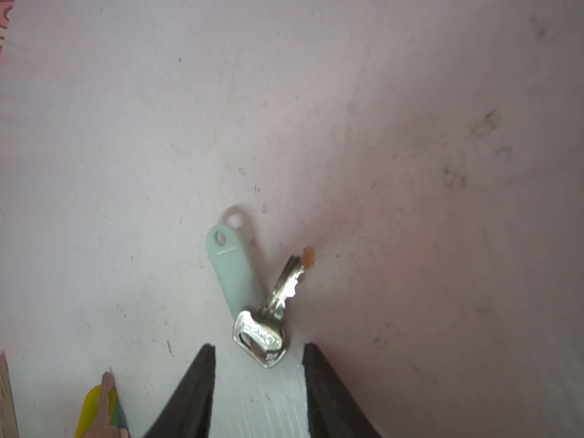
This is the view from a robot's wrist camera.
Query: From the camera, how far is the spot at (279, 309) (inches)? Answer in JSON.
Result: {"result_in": 4.0}
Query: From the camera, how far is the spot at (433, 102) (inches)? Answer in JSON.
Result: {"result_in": 3.1}
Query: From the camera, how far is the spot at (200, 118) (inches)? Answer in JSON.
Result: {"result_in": 4.8}
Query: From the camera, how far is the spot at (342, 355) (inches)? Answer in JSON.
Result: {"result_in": 3.7}
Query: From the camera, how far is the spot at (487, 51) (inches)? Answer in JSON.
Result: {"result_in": 2.9}
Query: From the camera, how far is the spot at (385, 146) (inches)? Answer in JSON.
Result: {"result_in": 3.3}
